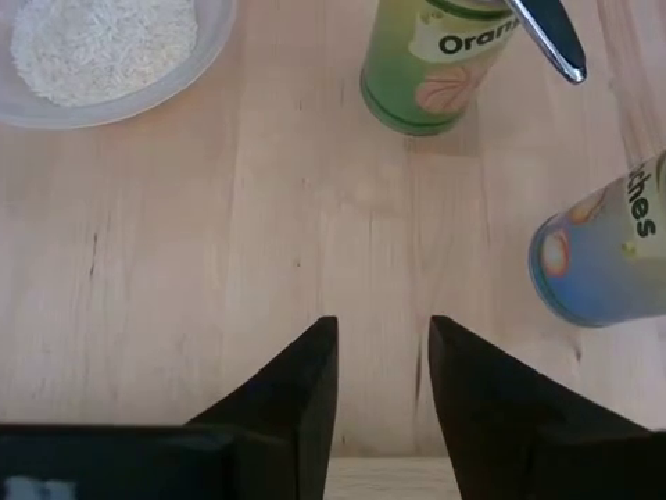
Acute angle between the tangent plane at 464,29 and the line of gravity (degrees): 1
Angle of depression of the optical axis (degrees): 72
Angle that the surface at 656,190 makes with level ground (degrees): 83
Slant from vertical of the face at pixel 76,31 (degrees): 85
